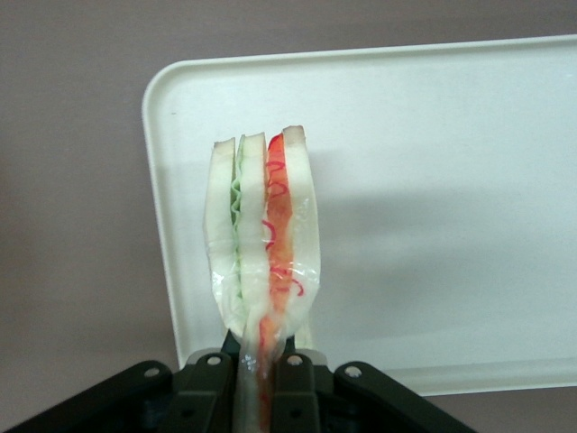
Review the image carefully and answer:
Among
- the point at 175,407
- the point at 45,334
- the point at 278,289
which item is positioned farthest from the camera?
the point at 45,334

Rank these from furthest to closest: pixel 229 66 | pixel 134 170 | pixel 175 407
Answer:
pixel 134 170, pixel 229 66, pixel 175 407

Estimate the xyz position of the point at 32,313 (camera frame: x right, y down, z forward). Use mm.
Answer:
(-207, 74, 279)

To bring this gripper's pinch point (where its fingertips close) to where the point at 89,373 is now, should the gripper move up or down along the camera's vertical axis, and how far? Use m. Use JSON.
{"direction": "down", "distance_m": 0.075}

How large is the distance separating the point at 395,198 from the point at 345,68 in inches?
3.91

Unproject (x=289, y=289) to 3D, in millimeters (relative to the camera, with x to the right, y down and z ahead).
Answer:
(0, 26, 135)

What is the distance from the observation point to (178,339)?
0.273m

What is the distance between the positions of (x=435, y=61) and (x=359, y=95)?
5.7 centimetres

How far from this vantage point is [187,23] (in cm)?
23.7

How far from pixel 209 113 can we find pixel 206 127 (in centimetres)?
1.0

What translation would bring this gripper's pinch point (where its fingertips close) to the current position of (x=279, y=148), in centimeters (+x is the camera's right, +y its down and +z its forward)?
(0.7, -8.7, 0.5)

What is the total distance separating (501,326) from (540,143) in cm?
14.6

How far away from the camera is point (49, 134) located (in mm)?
251

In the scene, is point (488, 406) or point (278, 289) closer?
point (278, 289)

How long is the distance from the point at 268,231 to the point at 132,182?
0.160m

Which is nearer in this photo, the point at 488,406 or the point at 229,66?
the point at 229,66

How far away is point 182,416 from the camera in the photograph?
8.5 centimetres

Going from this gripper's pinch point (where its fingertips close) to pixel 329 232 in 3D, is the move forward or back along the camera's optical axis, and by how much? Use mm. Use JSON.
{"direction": "forward", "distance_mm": 102}

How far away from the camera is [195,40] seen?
239mm

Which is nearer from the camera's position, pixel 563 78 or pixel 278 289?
pixel 278 289

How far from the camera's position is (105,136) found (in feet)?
0.827

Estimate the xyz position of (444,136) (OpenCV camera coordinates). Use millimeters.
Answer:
(111, -61, 253)

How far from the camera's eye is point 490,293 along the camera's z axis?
27.8 cm

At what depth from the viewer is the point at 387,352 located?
286 millimetres

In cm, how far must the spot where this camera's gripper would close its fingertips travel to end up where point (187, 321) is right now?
13.6

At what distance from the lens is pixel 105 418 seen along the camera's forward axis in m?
0.092

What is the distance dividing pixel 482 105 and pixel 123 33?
25.6 cm
